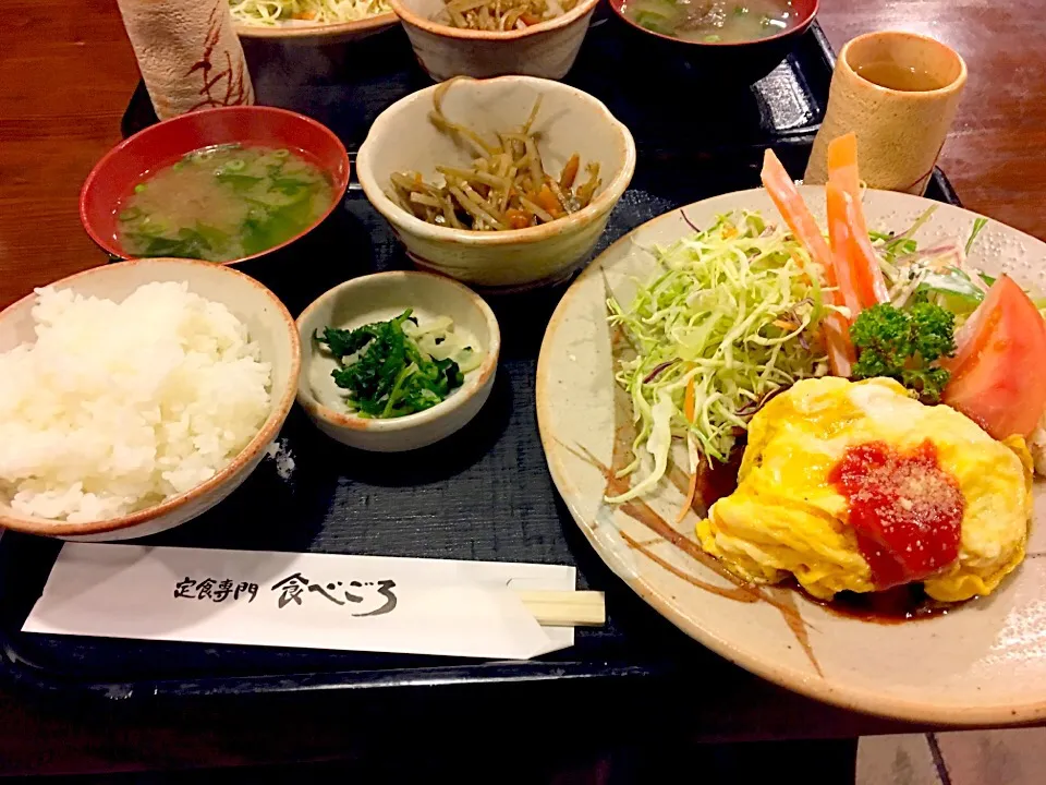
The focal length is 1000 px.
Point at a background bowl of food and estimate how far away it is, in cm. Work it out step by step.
Pixel: (507, 183)
Opposite edges: (359, 174), (629, 181)
Size in the image = √((629 - 359)² + (181 - 174)²) = 270 px
Real size ≈ 11.5 cm
Depth = focal length · real size / size in the image = 1000 · 11.5 / 270 = 42.6 cm
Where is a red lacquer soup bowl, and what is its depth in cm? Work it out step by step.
Pixel: (195, 139)
Opposite edges: (82, 189), (332, 134)
Size in the image = √((332 - 82)² + (189 - 134)²) = 256 px
Real size ≈ 11.4 cm
Depth = focal length · real size / size in the image = 1000 · 11.4 / 256 = 44.5 cm
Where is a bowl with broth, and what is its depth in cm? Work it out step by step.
Pixel: (215, 186)
Opposite edges: (80, 210), (348, 162)
Size in the image = √((348 - 80)² + (210 - 162)²) = 272 px
Real size ≈ 12.0 cm
Depth = focal length · real size / size in the image = 1000 · 12.0 / 272 = 44.1 cm
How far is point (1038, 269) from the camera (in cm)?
39.5
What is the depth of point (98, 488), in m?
0.331
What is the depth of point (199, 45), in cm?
46.1
